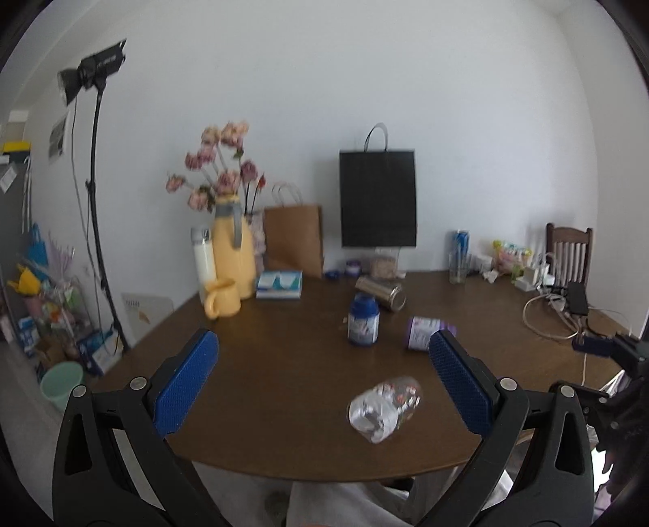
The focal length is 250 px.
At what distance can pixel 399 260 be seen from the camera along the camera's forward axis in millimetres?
944

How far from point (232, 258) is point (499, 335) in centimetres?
73.2

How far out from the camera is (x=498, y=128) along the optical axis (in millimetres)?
765

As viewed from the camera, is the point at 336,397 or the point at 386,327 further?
the point at 386,327

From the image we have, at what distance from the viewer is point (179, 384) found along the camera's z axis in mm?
70

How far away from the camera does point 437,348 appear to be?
100 mm

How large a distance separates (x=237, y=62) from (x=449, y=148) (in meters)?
0.938

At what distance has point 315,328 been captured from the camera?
22.24 inches

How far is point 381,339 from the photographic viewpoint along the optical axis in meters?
0.505

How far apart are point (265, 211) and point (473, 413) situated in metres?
0.894

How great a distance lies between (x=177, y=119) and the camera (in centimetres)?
84.2

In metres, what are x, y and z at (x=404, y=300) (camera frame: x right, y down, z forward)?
(0.216, 0.112, 0.632)

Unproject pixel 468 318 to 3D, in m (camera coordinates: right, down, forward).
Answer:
(0.379, 0.156, 0.556)

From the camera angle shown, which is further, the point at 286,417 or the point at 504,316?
the point at 504,316

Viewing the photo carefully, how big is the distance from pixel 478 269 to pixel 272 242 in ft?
2.717

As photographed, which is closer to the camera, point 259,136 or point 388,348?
point 388,348

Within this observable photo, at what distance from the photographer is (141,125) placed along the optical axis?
0.849m

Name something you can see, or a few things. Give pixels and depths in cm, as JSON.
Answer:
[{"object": "brown table", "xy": [284, 385], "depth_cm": 37.9}, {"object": "purple jar", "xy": [424, 333], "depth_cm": 42.7}, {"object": "yellow jug", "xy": [234, 247], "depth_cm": 67.0}, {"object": "blue jar", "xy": [363, 320], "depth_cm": 46.8}, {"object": "steel tumbler", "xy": [381, 293], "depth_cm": 63.7}, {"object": "yellow mug", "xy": [221, 298], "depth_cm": 60.1}]
